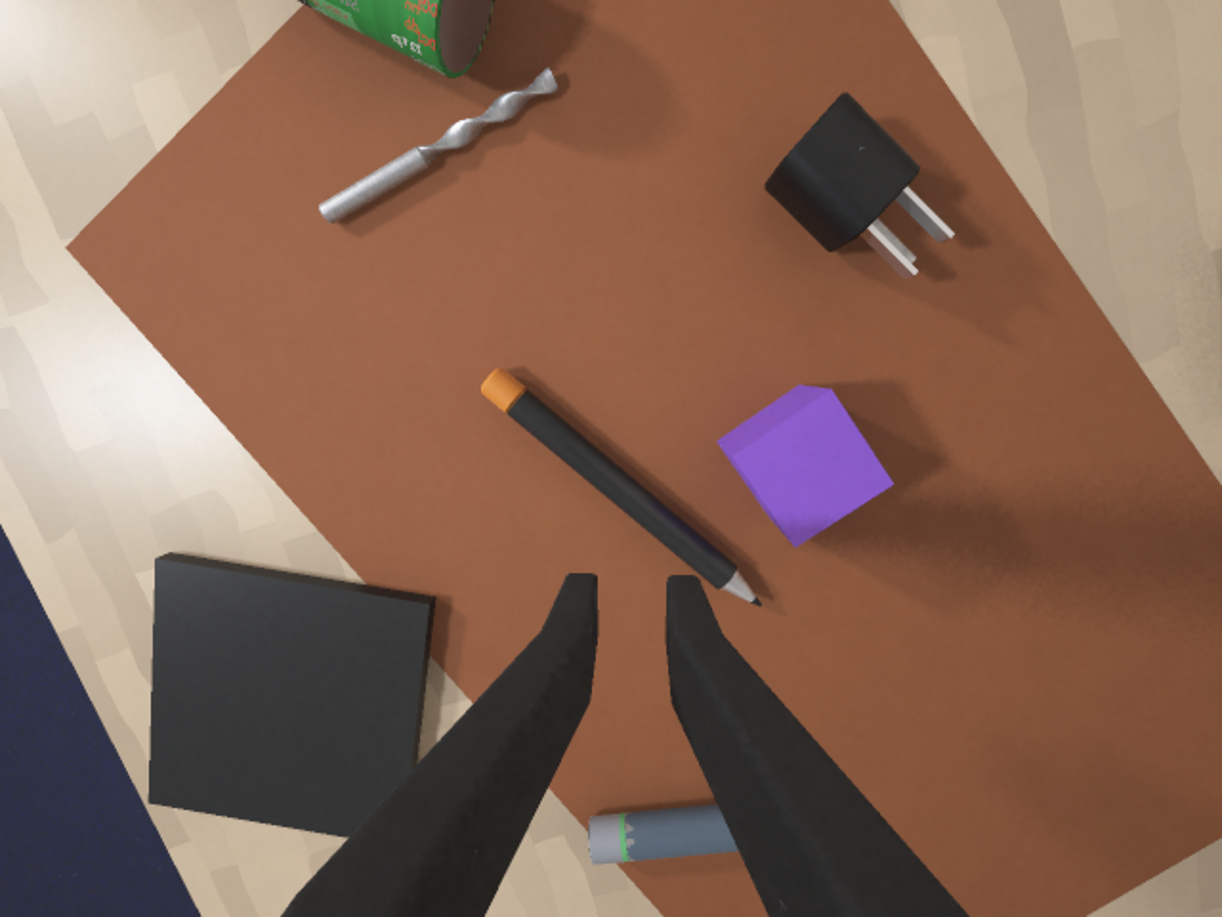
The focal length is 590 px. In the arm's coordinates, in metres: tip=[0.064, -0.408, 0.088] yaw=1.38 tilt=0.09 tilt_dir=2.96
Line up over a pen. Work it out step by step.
Pen: pixel (615, 484)
Spot straight below the gripper: (633, 521)
Offset right in the picture ≈ -0.006 m
Offset up in the picture ≈ 0.015 m
Picture right, in the arm's axes = (cos(yaw), sin(yaw)) = (cos(1.38), sin(1.38)) = (0.190, 0.982)
Picture up, in the arm's axes = (-sin(yaw), cos(yaw)) = (-0.982, 0.190)
Move = offset right × picture right + offset up × picture up = -0.006 × (0.190, 0.982) + 0.015 × (-0.982, 0.190) = (-0.016, -0.003) m
Goal = tip + move = (0.064, -0.408) + (-0.016, -0.003) = (0.048, -0.411) m
Distance to move = √((-0.016)² + (-0.003)²) = 0.016 m
Lined up already (within 0.02 m)? 0.016 < 0.02, so yes
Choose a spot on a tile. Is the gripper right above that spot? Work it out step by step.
Tile: pixel (283, 692)
Spot straight below the gripper: (633, 521)
Offset right in the picture ≈ -0.120 m
Offset up in the picture ≈ -0.061 m
Picture right, in the arm's axes = (cos(yaw), sin(yaw)) = (cos(1.38), sin(1.38)) = (0.190, 0.982)
Picture up, in the arm's axes = (-sin(yaw), cos(yaw)) = (-0.982, 0.190)
Move = offset right × picture right + offset up × picture up = -0.120 × (0.190, 0.982) + (-0.061) × (-0.982, 0.190) = (0.037, -0.129) m
Goal = tip + move = (0.064, -0.408) + (0.037, -0.129) = (0.101, -0.537) m
Distance to move = √(0.037² + (-0.129)²) = 0.134 m
Lined up (within 0.02 m)? 0.134 ≥ 0.02, so no
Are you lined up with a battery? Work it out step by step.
Battery: pixel (659, 833)
Spot straight below the gripper: (633, 521)
Offset right in the picture ≈ 0.010 m
Offset up in the picture ≈ -0.105 m
Picture right, in the arm's axes = (cos(yaw), sin(yaw)) = (cos(1.38), sin(1.38)) = (0.190, 0.982)
Picture up, in the arm's axes = (-sin(yaw), cos(yaw)) = (-0.982, 0.190)
Move = offset right × picture right + offset up × picture up = 0.010 × (0.190, 0.982) + (-0.105) × (-0.982, 0.190) = (0.105, -0.010) m
Goal = tip + move = (0.064, -0.408) + (0.105, -0.010) = (0.169, -0.418) m
Distance to move = √(0.105² + (-0.010)²) = 0.105 m
Lined up (within 0.02 m)? 0.105 ≥ 0.02, so no
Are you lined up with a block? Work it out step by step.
Block: pixel (804, 461)
Spot straight below the gripper: (633, 521)
Offset right in the picture ≈ 0.046 m
Offset up in the picture ≈ 0.026 m
Picture right, in the arm's axes = (cos(yaw), sin(yaw)) = (cos(1.38), sin(1.38)) = (0.190, 0.982)
Picture up, in the arm's axes = (-sin(yaw), cos(yaw)) = (-0.982, 0.190)
Move = offset right × picture right + offset up × picture up = 0.046 × (0.190, 0.982) + 0.026 × (-0.982, 0.190) = (-0.017, 0.050) m
Goal = tip + move = (0.064, -0.408) + (-0.017, 0.050) = (0.047, -0.358) m
Distance to move = √((-0.017)² + 0.050²) = 0.053 m
Lined up (within 0.02 m)? 0.053 ≥ 0.02, so no
